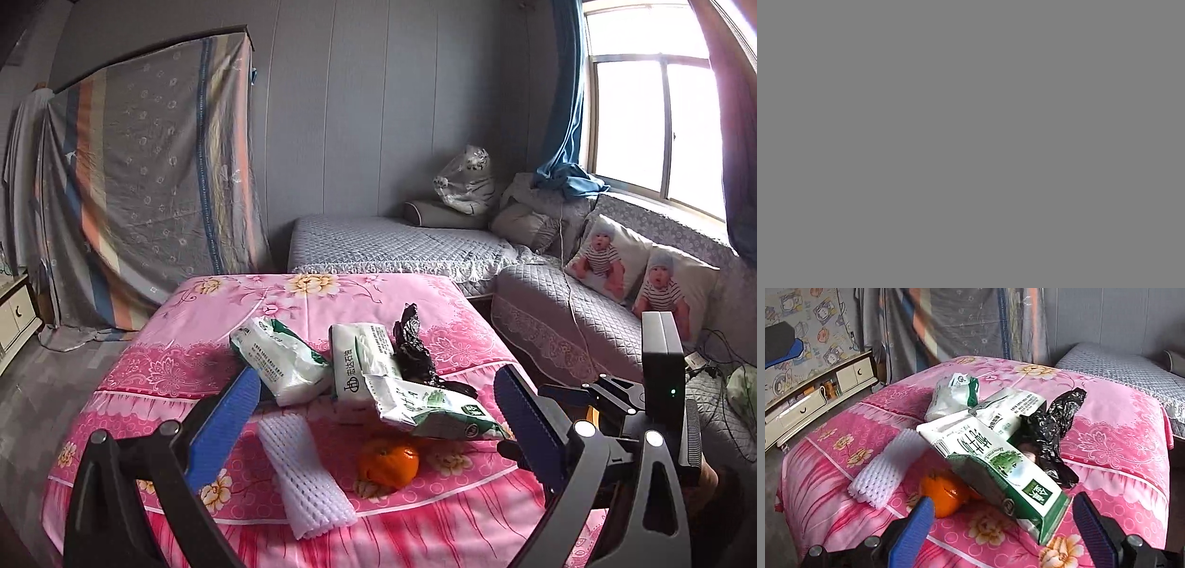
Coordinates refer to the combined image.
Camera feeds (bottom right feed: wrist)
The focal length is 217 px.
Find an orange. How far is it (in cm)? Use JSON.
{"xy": [943, 493], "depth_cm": 21.8}
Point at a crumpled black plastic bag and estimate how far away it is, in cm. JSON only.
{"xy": [1052, 430], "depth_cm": 27.7}
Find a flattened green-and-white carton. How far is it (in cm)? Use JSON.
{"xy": [1003, 476], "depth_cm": 20.4}
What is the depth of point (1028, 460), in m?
0.23
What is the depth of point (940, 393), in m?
0.36
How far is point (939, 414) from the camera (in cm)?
34.1
